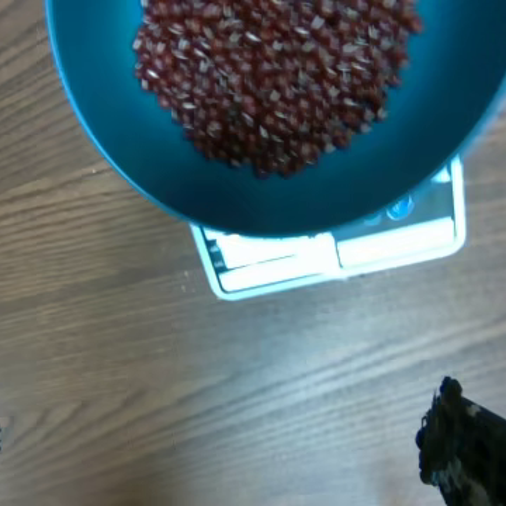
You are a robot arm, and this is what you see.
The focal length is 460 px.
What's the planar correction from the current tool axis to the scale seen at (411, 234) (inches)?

To center the scale seen at (411, 234) on the tool axis, the gripper moves 4.4 in to the right and 1.3 in down.

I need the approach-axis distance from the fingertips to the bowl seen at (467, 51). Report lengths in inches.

5.0 in ahead.

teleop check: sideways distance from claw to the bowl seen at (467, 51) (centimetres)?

10.0 cm to the right to line up with the bowl seen at (467, 51).

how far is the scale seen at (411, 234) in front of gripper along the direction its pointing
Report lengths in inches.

6.8 in.

